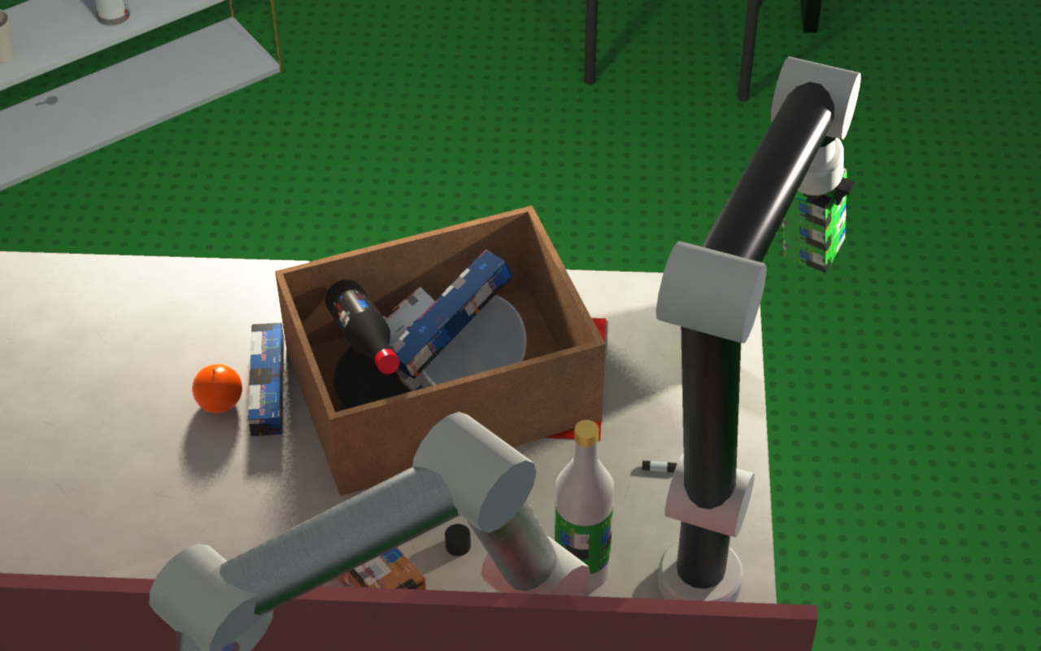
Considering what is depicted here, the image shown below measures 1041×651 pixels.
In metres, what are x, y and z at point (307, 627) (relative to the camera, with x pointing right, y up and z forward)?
(-0.255, -0.360, 2.126)

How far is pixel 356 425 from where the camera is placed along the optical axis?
95.95 inches

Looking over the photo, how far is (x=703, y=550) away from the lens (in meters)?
2.319

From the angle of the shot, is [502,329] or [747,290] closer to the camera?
[747,290]

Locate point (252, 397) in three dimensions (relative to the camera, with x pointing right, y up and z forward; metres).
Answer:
(-0.392, -0.105, 2.608)

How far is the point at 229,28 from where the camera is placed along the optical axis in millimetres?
4539

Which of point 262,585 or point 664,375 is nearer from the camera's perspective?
point 262,585

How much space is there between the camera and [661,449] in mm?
2588

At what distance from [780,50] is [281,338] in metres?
2.181

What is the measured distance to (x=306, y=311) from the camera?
8.754 ft

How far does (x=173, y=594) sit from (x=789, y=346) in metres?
2.137

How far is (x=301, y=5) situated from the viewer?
15.186ft

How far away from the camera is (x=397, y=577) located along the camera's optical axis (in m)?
2.345

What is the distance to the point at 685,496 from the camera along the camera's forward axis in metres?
2.250

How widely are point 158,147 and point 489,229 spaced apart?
1795 millimetres

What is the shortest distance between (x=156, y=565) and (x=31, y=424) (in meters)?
0.334

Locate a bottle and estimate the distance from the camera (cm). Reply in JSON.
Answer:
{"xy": [361, 323], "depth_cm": 251.3}
